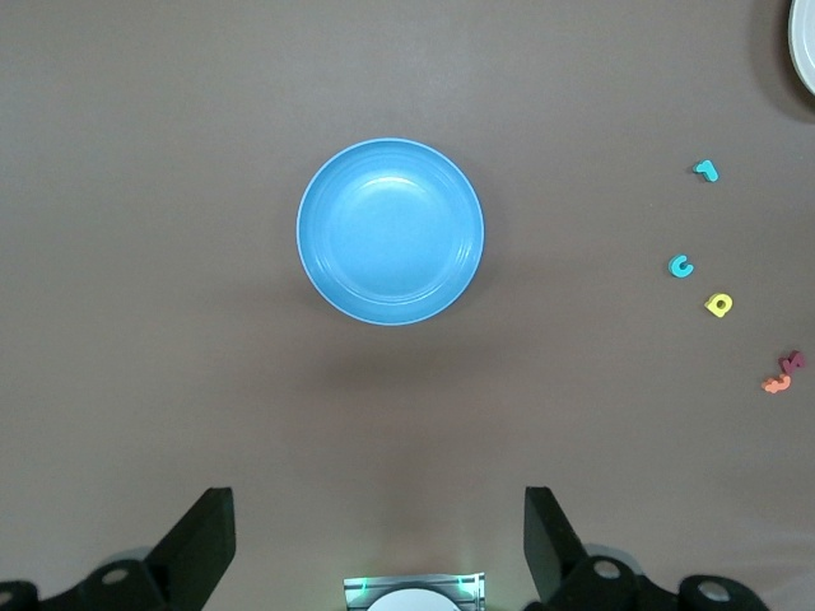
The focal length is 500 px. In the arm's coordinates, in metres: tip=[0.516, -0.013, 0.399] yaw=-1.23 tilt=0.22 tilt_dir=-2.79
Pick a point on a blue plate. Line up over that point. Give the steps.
Blue plate: at (389, 219)
Spot straight below the gripper: (400, 256)
Error right in the picture ≈ -0.011 m
Error up in the picture ≈ 0.040 m
Picture right, in the arm's axes = (cos(yaw), sin(yaw)) = (cos(-1.23), sin(-1.23)) = (0.334, -0.942)
Picture up, in the arm's axes = (-sin(yaw), cos(yaw)) = (0.942, 0.334)
Move = error right · picture right + error up · picture up = -0.011 · (0.334, -0.942) + 0.040 · (0.942, 0.334) = (0.034, 0.024) m
Target = tip + move = (0.516, -0.013) + (0.034, 0.024) = (0.550, 0.011) m
Length of the move = √(0.034² + 0.024²) = 0.042 m
Already lined up (within 0.02 m)? 0.042 ≥ 0.02, so no
